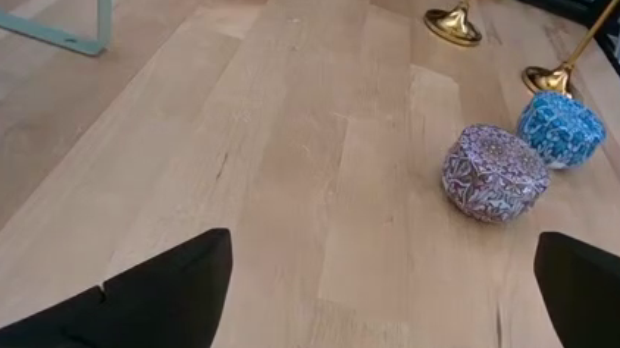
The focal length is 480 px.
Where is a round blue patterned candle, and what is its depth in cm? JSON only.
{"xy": [560, 127], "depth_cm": 36.6}
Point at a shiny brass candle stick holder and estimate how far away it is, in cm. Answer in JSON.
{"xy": [448, 24], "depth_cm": 51.8}
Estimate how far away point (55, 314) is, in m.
0.07
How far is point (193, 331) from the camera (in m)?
0.09
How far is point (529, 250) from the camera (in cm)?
30.6
